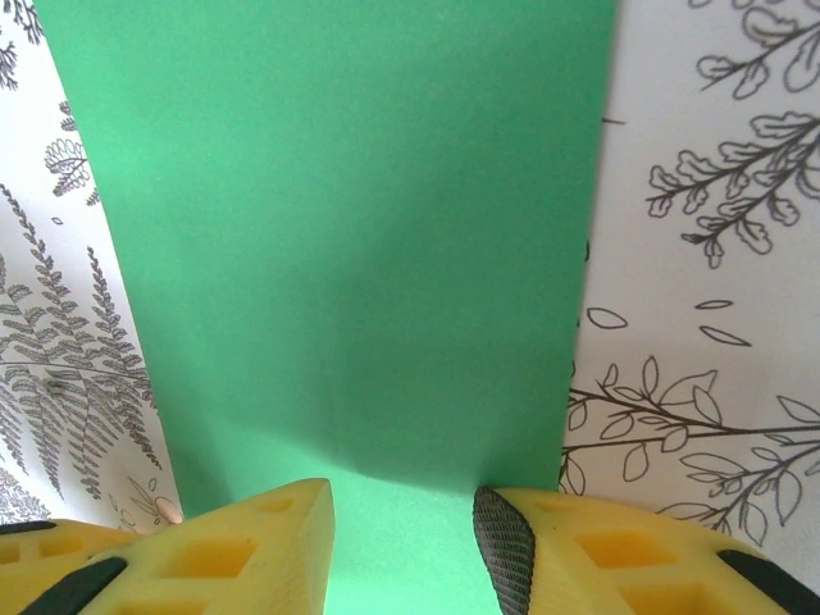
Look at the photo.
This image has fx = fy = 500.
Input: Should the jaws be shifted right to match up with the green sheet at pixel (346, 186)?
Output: No
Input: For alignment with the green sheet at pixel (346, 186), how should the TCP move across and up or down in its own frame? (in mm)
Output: 11 millimeters left / 56 millimeters up.
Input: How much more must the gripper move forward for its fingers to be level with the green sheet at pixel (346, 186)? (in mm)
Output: 8 millimeters forward.
